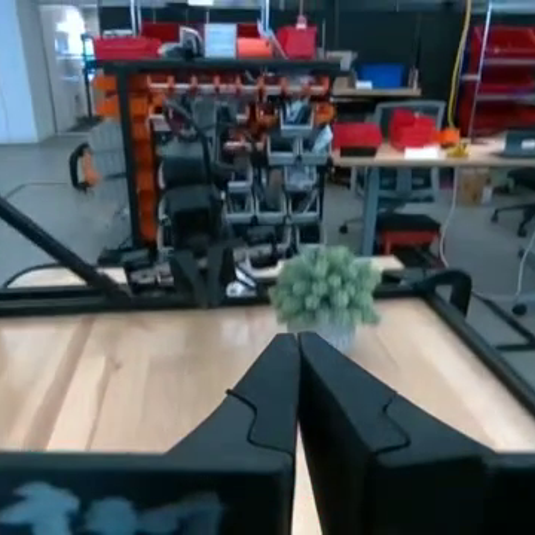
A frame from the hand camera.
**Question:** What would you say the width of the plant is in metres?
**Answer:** 0.129 m

